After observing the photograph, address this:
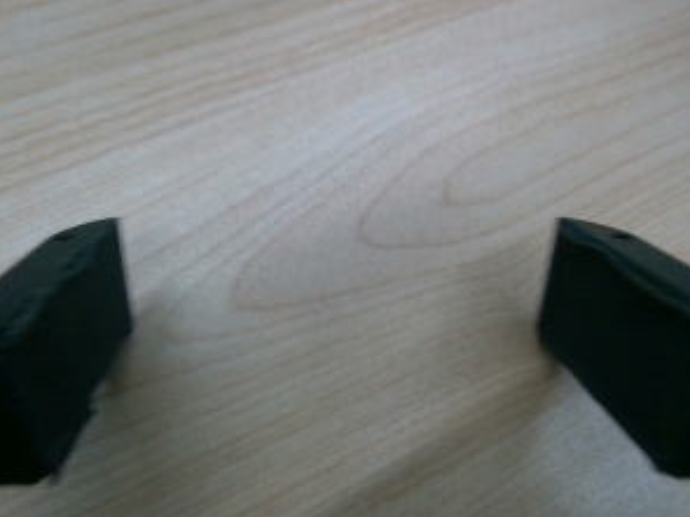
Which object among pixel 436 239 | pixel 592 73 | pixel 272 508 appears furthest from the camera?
pixel 592 73

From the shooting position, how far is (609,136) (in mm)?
130

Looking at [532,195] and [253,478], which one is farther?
[532,195]

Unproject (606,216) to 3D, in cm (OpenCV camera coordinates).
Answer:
(5.9, -1.0, 12.0)

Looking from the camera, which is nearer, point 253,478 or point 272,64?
point 253,478

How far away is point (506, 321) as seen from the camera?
107mm

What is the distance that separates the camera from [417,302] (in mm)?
107

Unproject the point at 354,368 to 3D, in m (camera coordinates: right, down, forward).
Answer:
(0.002, 0.022, 0.100)

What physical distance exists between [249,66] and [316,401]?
8.7 centimetres

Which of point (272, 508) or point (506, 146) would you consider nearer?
point (272, 508)

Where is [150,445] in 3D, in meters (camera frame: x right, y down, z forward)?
(-0.036, 0.034, 0.090)

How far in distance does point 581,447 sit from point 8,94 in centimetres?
15.2

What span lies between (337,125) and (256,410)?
0.230 ft

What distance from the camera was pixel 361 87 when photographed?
0.131 m

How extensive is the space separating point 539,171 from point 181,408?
0.314 feet

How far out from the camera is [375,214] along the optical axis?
11.5 cm

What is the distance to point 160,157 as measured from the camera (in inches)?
4.61

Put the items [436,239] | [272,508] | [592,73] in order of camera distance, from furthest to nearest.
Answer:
[592,73], [436,239], [272,508]

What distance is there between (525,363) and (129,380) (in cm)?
7.8

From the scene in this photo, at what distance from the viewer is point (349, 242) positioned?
0.367 feet

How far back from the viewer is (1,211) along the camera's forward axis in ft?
0.352

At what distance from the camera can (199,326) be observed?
0.101 m

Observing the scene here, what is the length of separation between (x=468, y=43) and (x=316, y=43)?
4.1cm
